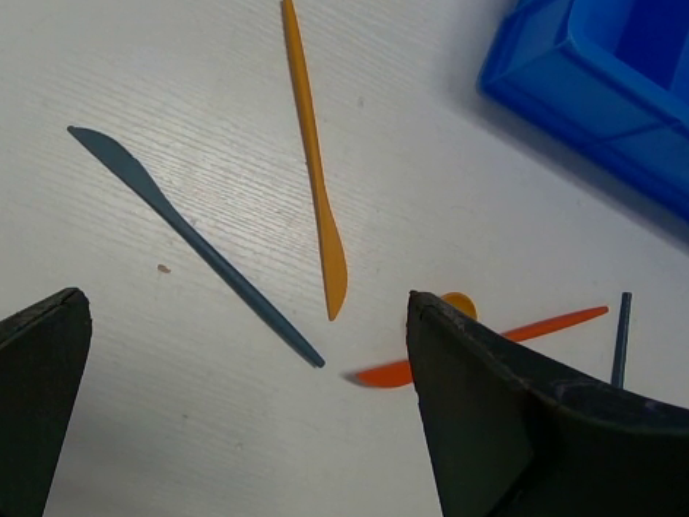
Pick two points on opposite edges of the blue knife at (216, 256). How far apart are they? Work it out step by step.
True span ~ 18.2 cm
Endpoints: (84, 128), (324, 361)
Span in pixels = sqrt((324 - 84)**2 + (361 - 128)**2) = 334 px
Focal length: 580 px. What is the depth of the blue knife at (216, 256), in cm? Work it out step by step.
Distance = focal length * true span / span in pixels = 580 * 18.2 / 334 = 31.6 cm
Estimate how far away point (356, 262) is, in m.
0.337
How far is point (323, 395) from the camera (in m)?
0.326
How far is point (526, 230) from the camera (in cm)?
36.8
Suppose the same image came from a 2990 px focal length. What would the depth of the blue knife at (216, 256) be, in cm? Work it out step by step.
Distance = focal length * true span / span in pixels = 2990 * 18.2 / 334 = 162.9 cm
